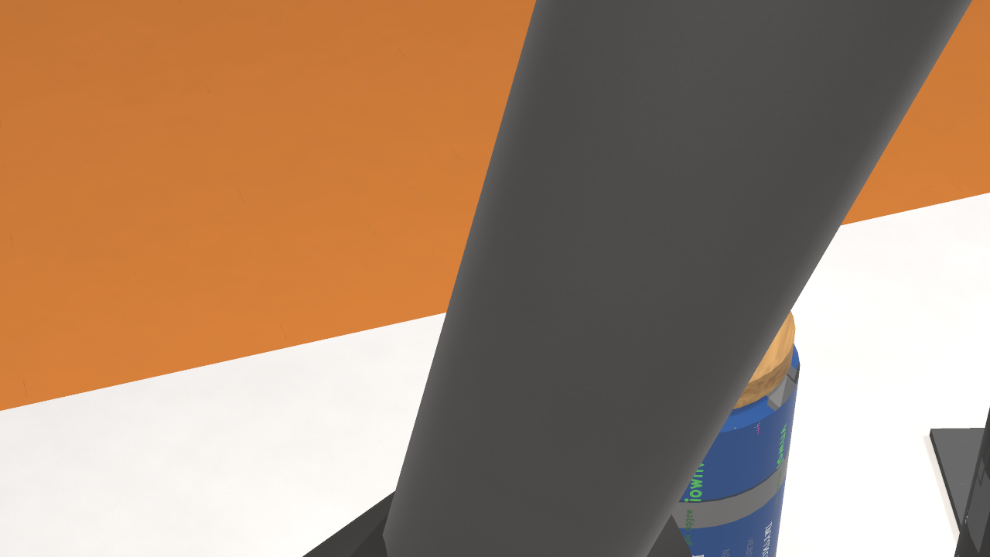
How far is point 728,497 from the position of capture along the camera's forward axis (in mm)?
565

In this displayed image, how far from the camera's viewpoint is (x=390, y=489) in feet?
2.28

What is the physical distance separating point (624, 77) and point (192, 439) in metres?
0.54

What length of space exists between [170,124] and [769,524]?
5.480 feet

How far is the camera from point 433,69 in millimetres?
2231

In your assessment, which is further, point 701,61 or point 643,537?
point 643,537

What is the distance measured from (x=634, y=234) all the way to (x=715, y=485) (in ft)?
1.08

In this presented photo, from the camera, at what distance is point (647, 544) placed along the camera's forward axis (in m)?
0.35

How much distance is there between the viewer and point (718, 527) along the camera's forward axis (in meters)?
0.57

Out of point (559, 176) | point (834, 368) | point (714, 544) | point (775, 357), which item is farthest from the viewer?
point (834, 368)

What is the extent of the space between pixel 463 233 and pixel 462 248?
0.108 feet

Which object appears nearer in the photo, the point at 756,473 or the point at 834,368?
the point at 756,473

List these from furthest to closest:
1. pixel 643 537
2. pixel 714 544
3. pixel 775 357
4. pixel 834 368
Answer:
pixel 834 368
pixel 714 544
pixel 775 357
pixel 643 537

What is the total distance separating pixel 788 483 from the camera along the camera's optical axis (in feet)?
2.27

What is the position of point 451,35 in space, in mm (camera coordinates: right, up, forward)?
(-68, 379, 2312)

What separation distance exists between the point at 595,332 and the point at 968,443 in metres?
0.48

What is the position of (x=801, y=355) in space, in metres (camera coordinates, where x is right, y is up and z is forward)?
(0.157, -0.039, 0.761)

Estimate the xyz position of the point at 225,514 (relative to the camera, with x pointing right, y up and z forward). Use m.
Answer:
(-0.125, -0.109, 0.686)

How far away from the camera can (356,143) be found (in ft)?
6.81

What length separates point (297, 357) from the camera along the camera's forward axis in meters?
0.77

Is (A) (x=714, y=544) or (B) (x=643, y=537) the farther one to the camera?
(A) (x=714, y=544)

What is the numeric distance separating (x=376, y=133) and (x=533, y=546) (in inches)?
70.66

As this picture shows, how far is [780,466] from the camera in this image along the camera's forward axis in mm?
579
